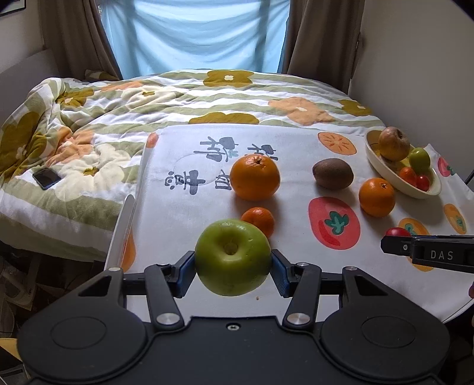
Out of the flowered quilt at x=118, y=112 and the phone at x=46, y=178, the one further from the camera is the flowered quilt.
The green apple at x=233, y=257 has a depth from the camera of 12.4 centimeters.
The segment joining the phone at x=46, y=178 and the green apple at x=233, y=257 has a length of 76.2 centimeters.
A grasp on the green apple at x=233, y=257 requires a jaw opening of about 4.6 centimeters.
